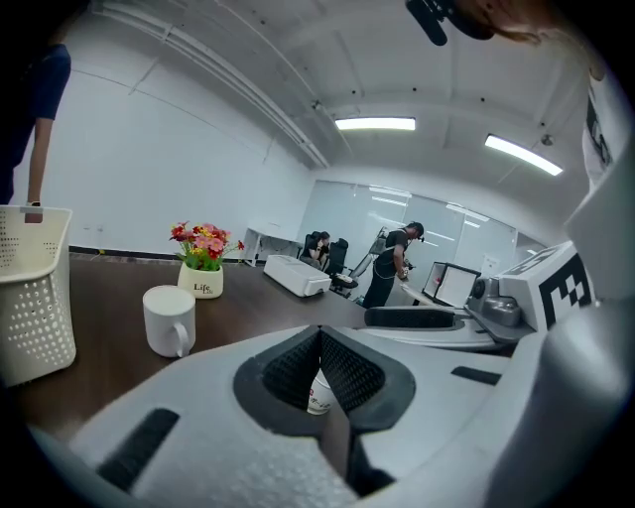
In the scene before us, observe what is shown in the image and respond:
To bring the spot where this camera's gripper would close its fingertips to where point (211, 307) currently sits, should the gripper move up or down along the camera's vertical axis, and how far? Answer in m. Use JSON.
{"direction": "down", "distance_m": 0.078}

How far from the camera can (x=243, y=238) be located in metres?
2.69

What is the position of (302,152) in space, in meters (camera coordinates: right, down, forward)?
(-0.359, -2.388, 3.110)

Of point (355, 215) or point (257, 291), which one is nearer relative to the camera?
point (257, 291)

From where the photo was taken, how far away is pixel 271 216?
303.1 cm

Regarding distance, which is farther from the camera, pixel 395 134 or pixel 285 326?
pixel 395 134

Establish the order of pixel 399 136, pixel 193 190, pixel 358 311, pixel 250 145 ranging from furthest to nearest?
pixel 399 136
pixel 250 145
pixel 193 190
pixel 358 311

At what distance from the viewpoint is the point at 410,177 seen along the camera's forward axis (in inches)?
95.51

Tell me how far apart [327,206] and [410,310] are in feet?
10.83

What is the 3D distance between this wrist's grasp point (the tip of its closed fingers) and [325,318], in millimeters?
393

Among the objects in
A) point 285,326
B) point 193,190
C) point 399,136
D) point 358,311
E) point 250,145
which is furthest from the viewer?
point 399,136

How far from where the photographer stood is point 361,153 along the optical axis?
2936 millimetres

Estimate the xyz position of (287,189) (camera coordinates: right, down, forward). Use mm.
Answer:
(-667, -1434, 3118)

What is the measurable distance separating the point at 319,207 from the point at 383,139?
2.15 m

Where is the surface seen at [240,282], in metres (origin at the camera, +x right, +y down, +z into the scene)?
(-0.276, 0.103, 0.499)

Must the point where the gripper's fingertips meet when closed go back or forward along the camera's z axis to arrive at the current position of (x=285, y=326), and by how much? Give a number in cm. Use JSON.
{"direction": "forward", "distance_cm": 24.8}

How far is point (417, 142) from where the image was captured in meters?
2.34

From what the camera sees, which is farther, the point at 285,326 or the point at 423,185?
the point at 423,185

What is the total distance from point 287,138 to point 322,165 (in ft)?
3.33

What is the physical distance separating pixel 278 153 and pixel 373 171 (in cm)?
199.4

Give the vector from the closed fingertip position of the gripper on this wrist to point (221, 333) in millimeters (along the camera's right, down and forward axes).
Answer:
(-201, 109, 141)

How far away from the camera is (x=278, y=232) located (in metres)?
2.80

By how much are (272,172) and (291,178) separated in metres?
0.52

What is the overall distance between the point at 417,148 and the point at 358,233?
2.21m

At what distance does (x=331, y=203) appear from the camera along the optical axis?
3.21 meters

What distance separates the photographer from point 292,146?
285.1 cm

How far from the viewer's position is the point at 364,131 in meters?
2.67
